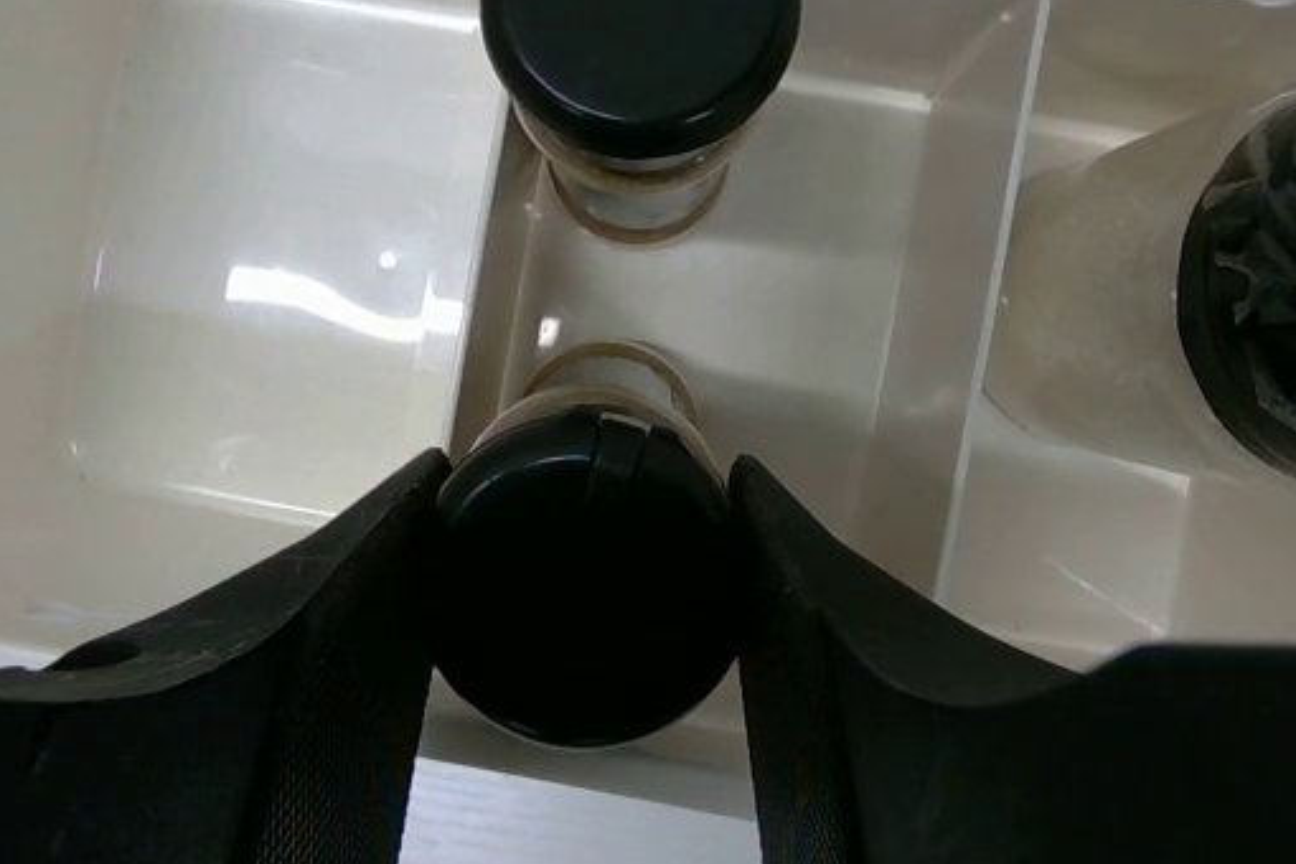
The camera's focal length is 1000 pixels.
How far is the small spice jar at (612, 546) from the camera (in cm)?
11.5
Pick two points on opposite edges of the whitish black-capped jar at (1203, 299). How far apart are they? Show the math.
Actual size ≈ 5.6 cm
Endpoints: (1203, 115), (1203, 471)
Size in pixels = 471 − 115 = 356 px
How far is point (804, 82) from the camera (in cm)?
22.8
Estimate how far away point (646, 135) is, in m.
0.125
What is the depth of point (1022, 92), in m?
0.165
